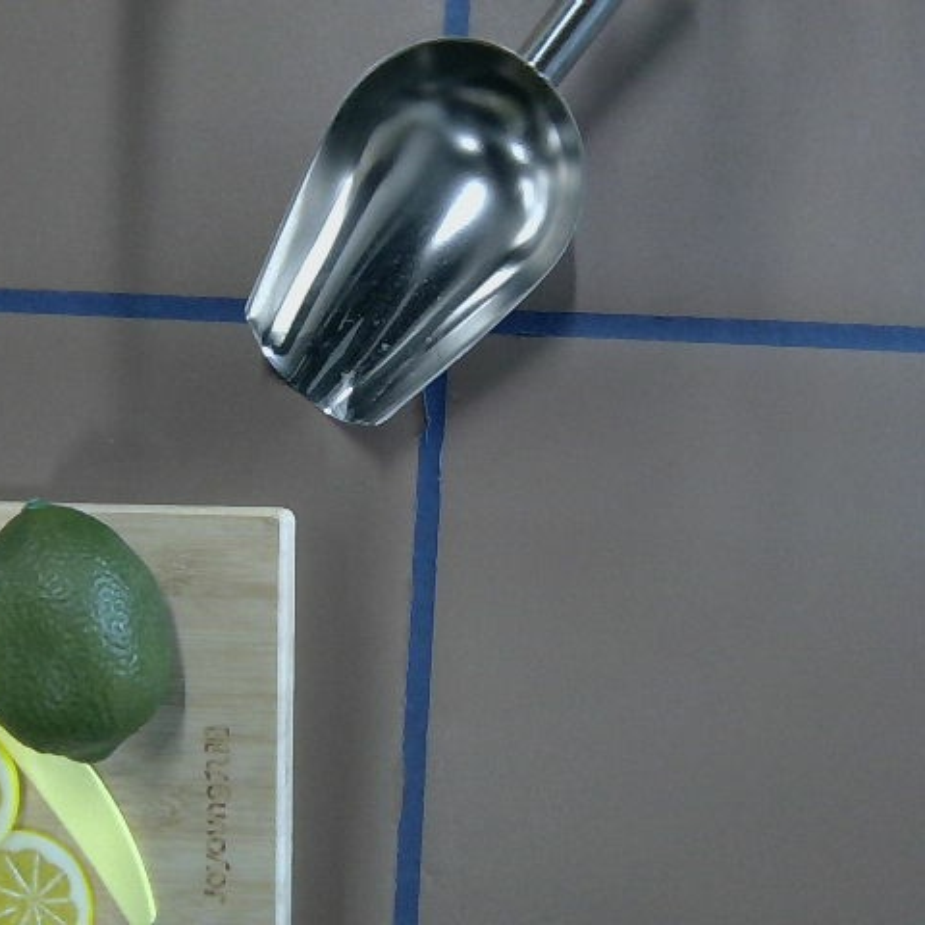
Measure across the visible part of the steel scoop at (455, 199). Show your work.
Actual size ≈ 9.7 cm
Endpoints: (327, 135), (563, 253)
Size in the image = √((563 - 327)² + (253 - 135)²) = 264 px
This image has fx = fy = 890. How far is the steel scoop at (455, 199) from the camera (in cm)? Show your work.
Depth = focal length · actual size / size in the image = 890 · 9.7 / 264 = 32.7 cm
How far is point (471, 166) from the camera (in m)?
0.333
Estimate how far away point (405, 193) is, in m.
0.337
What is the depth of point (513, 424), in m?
0.361
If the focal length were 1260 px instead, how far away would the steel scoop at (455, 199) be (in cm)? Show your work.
Depth = focal length · actual size / size in the image = 1260 · 9.7 / 264 = 46.3 cm
